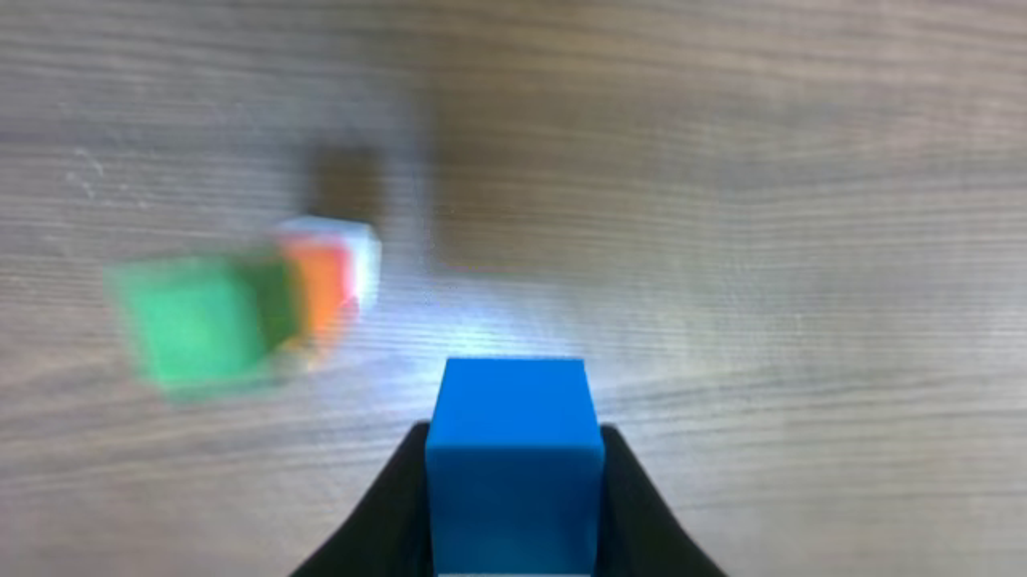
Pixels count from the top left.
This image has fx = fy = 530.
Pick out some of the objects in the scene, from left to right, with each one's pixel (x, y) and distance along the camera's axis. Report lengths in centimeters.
- green cube: [201, 326], 11.1 cm
- orange cube: [323, 268], 16.0 cm

